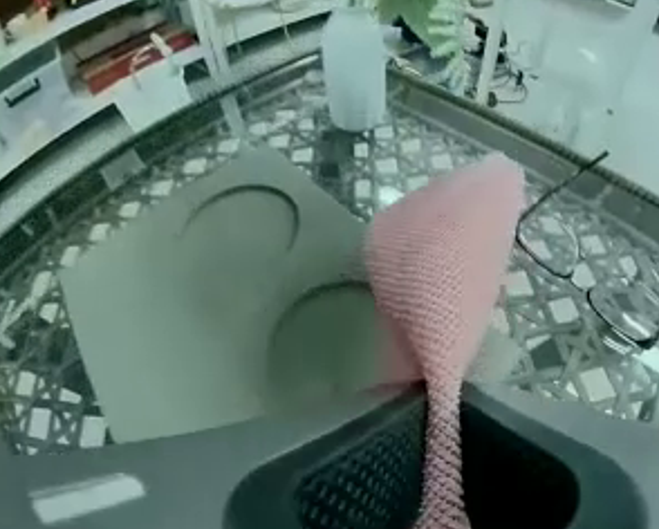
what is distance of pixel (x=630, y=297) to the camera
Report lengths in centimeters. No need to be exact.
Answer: 20
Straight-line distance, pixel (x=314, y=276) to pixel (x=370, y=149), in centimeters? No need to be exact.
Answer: 20
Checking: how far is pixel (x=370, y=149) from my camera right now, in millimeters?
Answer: 341
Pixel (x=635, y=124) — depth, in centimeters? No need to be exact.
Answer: 124
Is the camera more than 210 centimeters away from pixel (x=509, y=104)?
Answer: no
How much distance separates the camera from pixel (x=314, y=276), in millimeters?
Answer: 194
